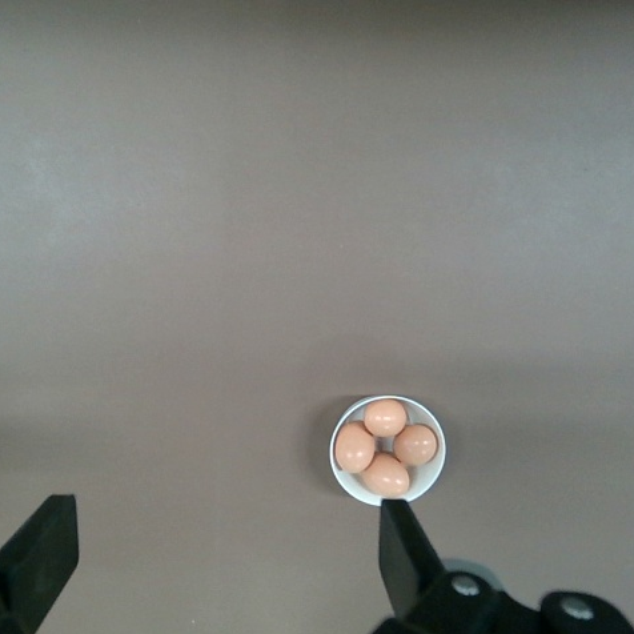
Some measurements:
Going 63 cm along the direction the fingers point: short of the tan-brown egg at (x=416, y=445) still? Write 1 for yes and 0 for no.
0
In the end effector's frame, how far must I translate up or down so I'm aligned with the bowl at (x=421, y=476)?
The up/down offset of the bowl at (x=421, y=476) from the tool axis, in the end effector's frame, is 14.5 cm down.
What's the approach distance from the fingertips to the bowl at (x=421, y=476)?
About 36.0 cm, forward only.
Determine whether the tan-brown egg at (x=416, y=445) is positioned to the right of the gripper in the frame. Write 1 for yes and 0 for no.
1
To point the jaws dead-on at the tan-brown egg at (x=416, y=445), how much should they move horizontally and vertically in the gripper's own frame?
It's 16.6 cm right and 10.8 cm down in the gripper's frame.
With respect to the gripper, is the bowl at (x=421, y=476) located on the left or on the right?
It's right for the bowl at (x=421, y=476).
